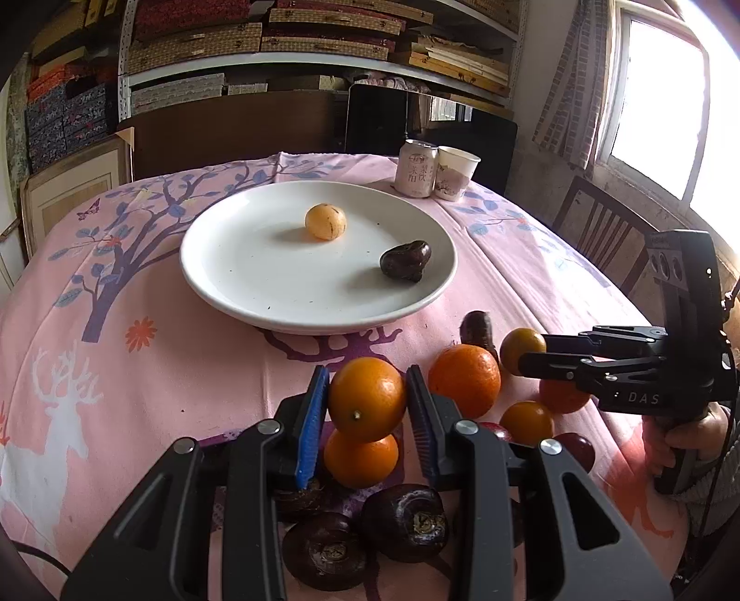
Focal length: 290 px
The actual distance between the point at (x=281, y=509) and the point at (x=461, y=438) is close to 9 centimeters.
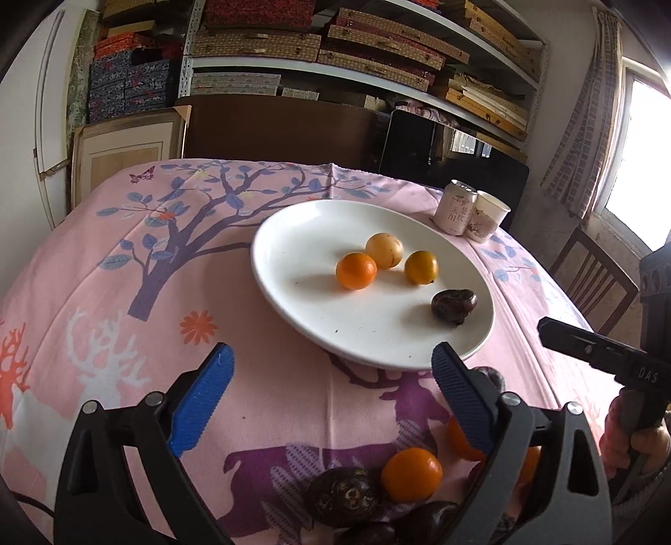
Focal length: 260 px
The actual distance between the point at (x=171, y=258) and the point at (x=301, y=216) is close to 16 centimeters.
